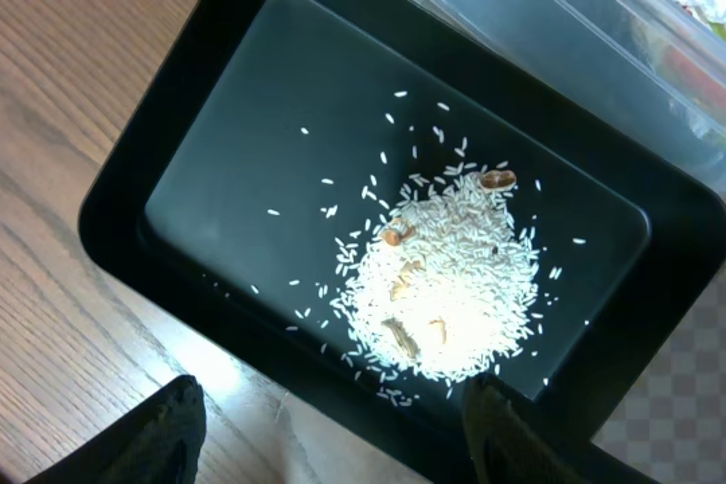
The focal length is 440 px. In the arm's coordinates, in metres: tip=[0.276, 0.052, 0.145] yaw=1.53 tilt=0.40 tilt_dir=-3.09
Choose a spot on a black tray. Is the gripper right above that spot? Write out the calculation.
Black tray: at (214, 160)
Where the gripper would land: (338, 288)
Error right in the picture ≈ -0.071 m
Error up in the picture ≈ 0.071 m
Picture right, in the arm's axes = (cos(yaw), sin(yaw)) = (cos(1.53), sin(1.53)) = (0.041, 0.999)
Picture up, in the arm's axes = (-sin(yaw), cos(yaw)) = (-0.999, 0.041)
Move = error right * picture right + error up * picture up = -0.071 * (0.041, 0.999) + 0.071 * (-0.999, 0.041) = (-0.074, -0.068) m
Goal = tip + move = (0.276, 0.052) + (-0.074, -0.068) = (0.202, -0.016) m
Distance to move = sqrt((-0.074)^2 + (-0.068)^2) = 0.100 m
Lined up (within 0.02 m)? 0.100 >= 0.02, so no
